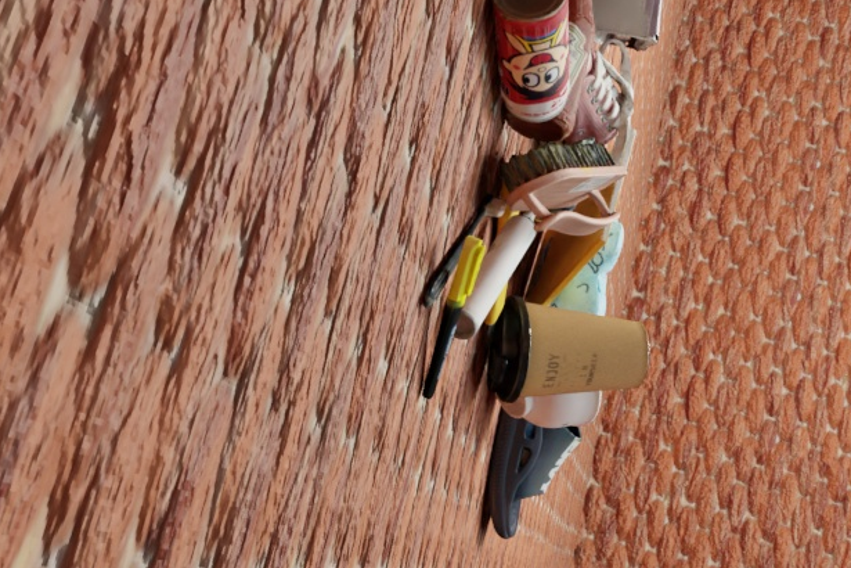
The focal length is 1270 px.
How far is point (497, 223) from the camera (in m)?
1.062
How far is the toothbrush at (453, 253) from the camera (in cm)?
91.4
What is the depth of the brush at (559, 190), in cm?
101.6
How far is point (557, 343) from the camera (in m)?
1.085
